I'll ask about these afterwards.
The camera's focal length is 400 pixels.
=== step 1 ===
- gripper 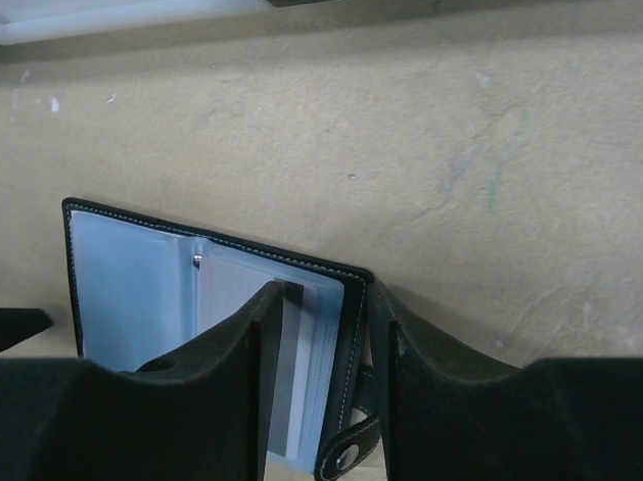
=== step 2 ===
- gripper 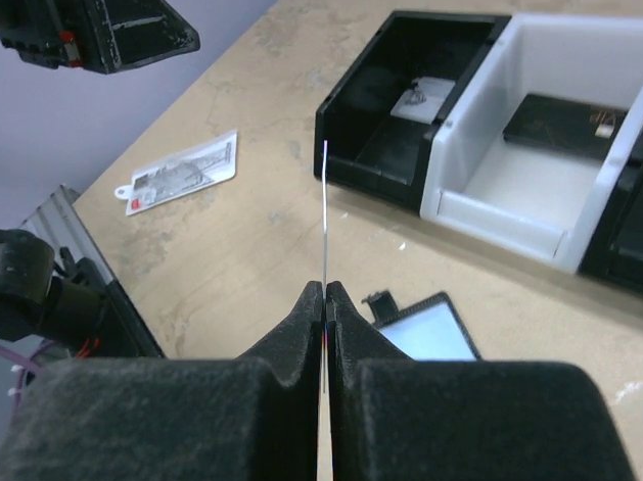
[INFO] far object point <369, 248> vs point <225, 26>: point <225, 26>
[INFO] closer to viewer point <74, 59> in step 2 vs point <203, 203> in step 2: point <74, 59> in step 2
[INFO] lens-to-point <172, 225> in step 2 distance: 50.1 cm
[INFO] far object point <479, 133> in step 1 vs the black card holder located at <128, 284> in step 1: the black card holder located at <128, 284> in step 1
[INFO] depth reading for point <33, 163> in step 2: 60.6 cm
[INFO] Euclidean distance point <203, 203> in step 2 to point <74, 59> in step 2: 26.3 cm
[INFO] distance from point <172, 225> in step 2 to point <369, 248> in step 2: 26.5 cm
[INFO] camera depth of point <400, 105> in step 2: 43.4 cm
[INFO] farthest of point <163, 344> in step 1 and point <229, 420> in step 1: point <163, 344> in step 1
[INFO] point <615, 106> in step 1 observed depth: 11.3 cm
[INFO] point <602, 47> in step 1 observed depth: 11.1 cm
